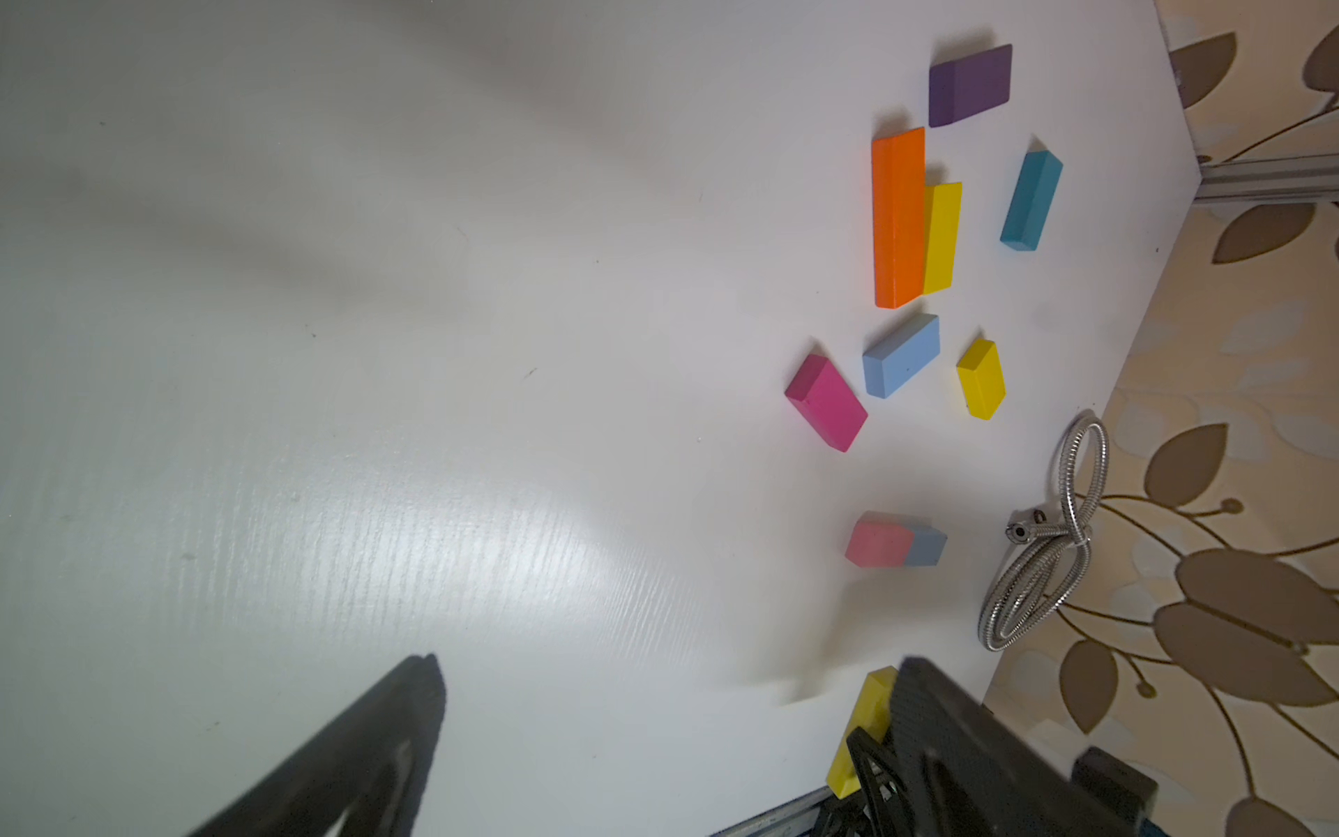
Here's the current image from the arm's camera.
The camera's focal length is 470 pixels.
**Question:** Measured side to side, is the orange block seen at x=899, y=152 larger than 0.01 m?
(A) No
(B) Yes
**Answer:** B

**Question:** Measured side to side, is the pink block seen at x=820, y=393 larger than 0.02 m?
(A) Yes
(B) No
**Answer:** A

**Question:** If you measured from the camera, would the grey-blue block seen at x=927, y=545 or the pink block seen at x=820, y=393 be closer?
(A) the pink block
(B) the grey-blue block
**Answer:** A

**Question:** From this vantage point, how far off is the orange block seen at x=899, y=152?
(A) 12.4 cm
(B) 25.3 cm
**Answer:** B

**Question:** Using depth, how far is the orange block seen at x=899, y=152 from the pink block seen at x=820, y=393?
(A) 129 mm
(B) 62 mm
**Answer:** A

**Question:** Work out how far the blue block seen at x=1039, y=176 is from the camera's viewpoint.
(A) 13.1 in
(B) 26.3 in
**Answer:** A

